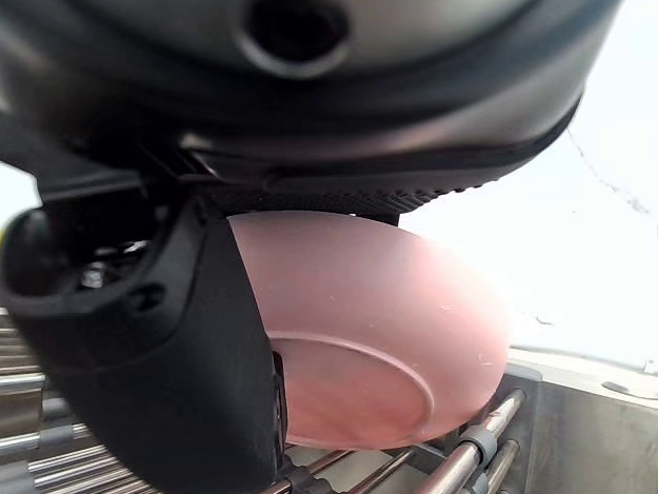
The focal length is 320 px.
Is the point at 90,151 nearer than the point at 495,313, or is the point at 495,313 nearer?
the point at 90,151

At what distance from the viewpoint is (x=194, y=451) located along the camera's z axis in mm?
60

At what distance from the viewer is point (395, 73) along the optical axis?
0.149 ft

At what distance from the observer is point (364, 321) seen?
0.095 metres

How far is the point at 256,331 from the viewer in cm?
7.2

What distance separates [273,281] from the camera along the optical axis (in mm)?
93

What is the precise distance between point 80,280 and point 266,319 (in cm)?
5.2

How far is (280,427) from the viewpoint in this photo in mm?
86

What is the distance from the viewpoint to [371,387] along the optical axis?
11.9cm

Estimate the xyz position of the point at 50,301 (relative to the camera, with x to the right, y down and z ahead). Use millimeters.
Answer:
(-37, 7, 41)

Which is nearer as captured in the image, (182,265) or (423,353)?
(182,265)

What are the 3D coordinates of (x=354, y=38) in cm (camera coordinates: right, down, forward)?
(0.3, -2.6, 4.1)

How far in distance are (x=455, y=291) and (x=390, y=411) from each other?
0.066 metres

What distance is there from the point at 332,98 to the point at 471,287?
0.074 meters

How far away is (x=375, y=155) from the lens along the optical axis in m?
0.056

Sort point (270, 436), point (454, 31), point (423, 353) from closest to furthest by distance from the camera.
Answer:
1. point (454, 31)
2. point (270, 436)
3. point (423, 353)

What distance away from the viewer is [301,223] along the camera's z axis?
0.091 meters

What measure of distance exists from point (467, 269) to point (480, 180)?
3.7 cm

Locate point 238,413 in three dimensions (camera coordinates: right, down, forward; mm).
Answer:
(-18, 34, 63)

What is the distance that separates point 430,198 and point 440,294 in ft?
0.101

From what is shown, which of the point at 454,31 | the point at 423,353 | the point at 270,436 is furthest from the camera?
the point at 423,353

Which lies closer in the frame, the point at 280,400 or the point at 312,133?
the point at 312,133

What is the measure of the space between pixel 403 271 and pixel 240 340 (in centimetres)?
5.0
